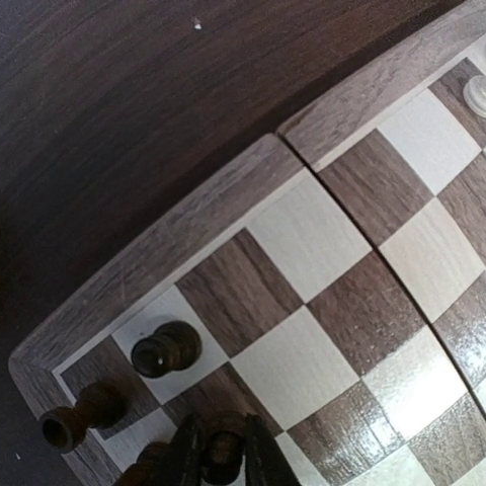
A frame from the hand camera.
Query: Am I to the right of the round-headed dark chessman seen at (174, 346), meaning I should slide left?
Result: Yes.
Query: What's the camera's distance to the round-headed dark chessman seen at (174, 346)?
Result: 3.5 inches.
